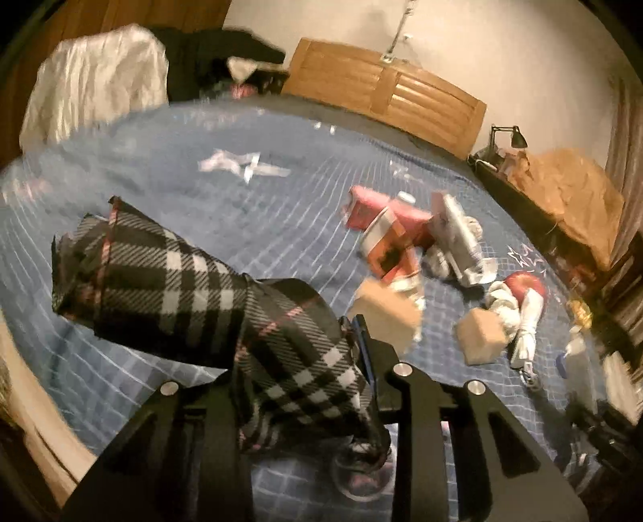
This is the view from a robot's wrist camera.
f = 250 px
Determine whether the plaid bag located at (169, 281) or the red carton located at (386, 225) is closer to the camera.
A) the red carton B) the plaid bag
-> B)
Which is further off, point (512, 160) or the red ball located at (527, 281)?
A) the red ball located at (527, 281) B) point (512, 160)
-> B)
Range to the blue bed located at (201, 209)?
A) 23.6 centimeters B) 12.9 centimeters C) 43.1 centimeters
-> A)
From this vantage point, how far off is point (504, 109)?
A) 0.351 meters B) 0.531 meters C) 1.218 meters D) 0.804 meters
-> C)
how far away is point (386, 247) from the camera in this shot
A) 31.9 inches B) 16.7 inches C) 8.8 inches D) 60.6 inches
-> C)
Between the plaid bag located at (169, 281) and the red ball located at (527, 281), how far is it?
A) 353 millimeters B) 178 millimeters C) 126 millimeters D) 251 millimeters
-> A)
